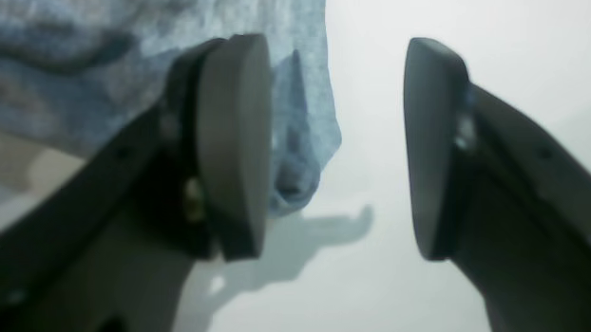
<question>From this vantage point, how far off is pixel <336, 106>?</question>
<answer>roughly 0.198m</answer>
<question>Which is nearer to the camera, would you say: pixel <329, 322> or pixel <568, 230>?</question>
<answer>pixel <568, 230></answer>
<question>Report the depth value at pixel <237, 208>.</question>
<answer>roughly 0.090m</answer>
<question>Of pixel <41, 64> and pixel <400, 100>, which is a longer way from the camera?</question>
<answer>pixel <400, 100></answer>
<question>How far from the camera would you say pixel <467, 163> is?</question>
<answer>roughly 0.079m</answer>
